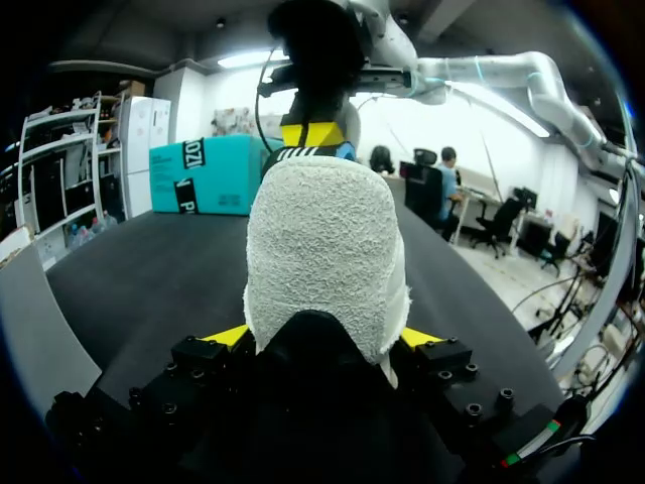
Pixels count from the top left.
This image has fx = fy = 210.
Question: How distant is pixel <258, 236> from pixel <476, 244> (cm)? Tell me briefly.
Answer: Looks like 354.1 centimeters.

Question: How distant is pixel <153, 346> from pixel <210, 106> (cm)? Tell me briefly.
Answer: Looks like 405.3 centimeters.

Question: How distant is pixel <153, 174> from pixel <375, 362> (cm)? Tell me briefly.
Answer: Looks like 54.7 centimeters.

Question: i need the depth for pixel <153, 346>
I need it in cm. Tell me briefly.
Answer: 10.5 centimeters.

